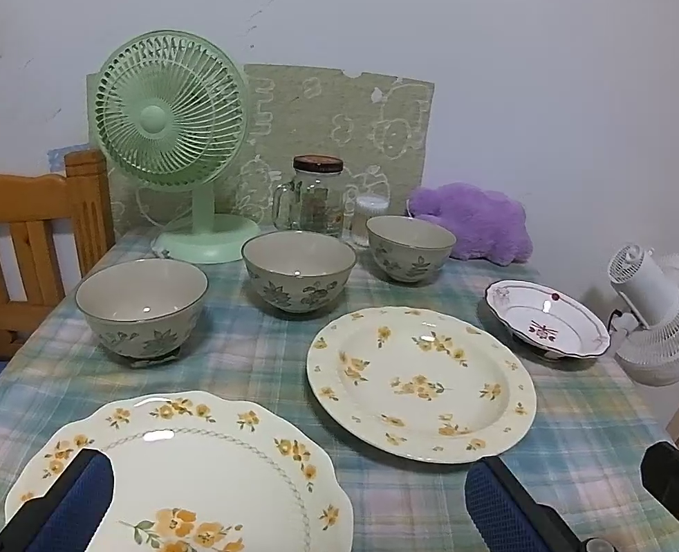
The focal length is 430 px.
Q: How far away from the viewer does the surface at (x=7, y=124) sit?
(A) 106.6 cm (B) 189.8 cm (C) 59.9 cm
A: (C)
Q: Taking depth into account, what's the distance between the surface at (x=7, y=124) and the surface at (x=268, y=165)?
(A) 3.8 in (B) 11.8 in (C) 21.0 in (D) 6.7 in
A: (C)
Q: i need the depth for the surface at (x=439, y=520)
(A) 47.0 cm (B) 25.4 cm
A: (B)
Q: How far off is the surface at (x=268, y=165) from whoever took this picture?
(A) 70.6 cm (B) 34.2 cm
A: (A)
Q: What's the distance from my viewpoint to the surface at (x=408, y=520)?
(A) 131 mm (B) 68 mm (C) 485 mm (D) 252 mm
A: (D)
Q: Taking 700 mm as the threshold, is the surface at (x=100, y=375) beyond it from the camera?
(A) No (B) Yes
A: (A)
